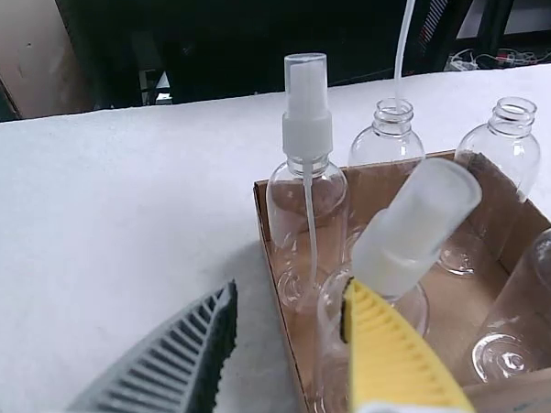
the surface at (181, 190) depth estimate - 36.4 centimeters.
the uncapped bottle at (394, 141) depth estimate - 22.3 centimeters.
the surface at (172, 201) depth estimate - 35.3 centimeters.
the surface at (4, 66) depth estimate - 99.5 centimeters.
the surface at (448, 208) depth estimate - 11.3 centimeters.
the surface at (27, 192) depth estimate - 37.2 centimeters.
